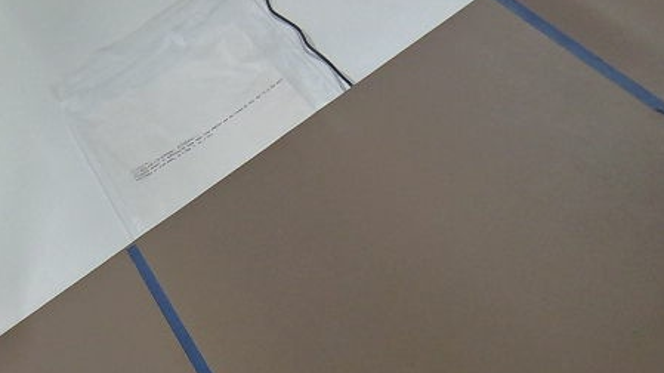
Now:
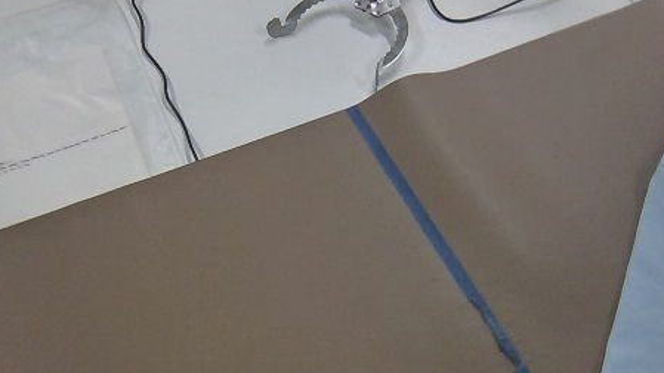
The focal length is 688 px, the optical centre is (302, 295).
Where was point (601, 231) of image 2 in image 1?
out of view
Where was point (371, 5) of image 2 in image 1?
out of view
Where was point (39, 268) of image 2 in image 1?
[277, 189]
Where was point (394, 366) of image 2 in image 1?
[606, 179]
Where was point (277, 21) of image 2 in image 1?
out of view
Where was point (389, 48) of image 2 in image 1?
out of view
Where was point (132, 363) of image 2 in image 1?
[381, 237]
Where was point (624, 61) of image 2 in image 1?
out of view
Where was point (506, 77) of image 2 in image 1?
out of view
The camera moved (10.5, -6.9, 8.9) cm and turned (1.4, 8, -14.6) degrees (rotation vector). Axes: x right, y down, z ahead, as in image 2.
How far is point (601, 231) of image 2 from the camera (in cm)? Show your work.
Same point in image 1: out of view, so can't triangulate
Estimated depth ≈ 49.9 cm
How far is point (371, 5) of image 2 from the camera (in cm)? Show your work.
Same point in image 1: out of view, so can't triangulate
Estimated depth ≈ 75.4 cm
